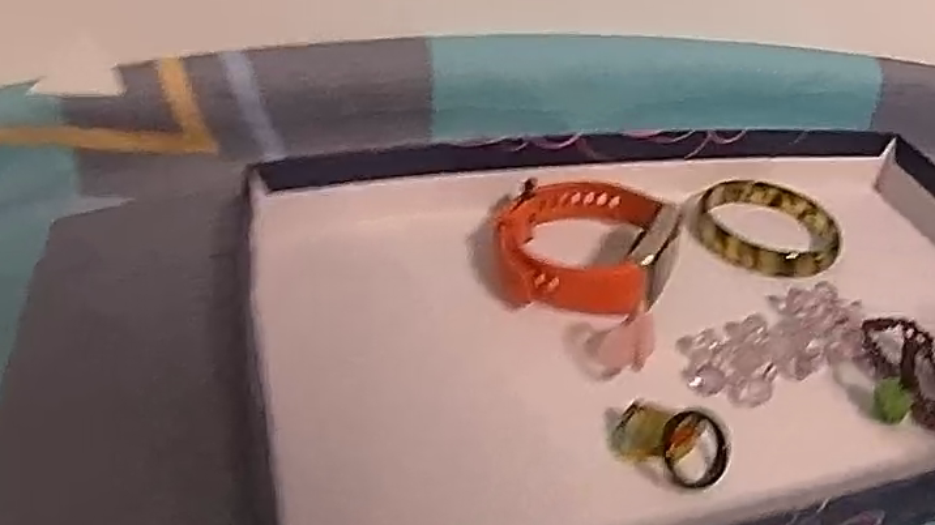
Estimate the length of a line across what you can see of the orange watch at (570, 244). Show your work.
Real size: about 6.1 cm
Edge pixels: (493, 235), (673, 258)
Apparent size = sqrt((673 - 493)^2 + (258 - 235)^2) = 181 px
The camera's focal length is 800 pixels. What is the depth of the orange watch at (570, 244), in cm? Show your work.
Distance from the camera = focal length * real size / apparent size = 800 * 6.1 / 181 = 27.0 cm
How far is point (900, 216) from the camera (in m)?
0.350
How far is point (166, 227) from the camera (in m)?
0.291
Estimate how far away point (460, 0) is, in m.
0.346
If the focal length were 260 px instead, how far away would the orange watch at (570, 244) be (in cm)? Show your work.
Distance from the camera = focal length * real size / apparent size = 260 * 6.1 / 181 = 8.8 cm
